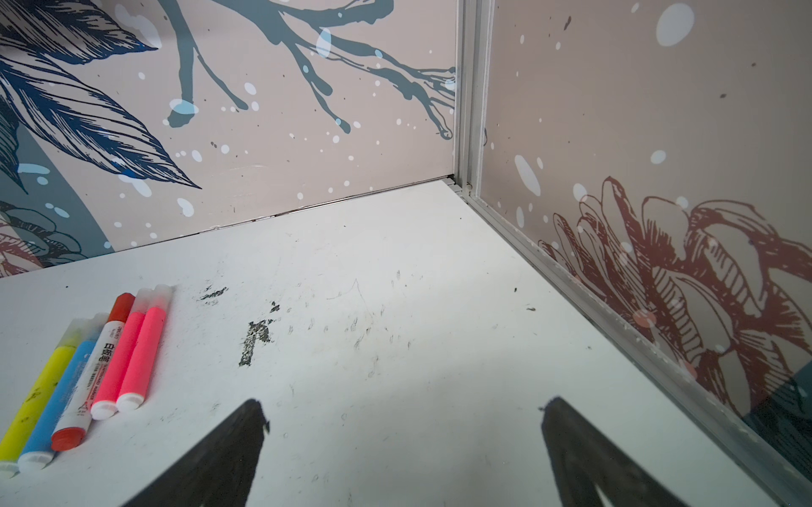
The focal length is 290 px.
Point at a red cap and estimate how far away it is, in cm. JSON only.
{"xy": [66, 439], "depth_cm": 19.4}
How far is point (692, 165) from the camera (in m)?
0.207
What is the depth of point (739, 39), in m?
0.169
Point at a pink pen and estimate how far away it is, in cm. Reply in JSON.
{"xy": [102, 409], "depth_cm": 20.7}
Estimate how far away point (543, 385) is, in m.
0.209
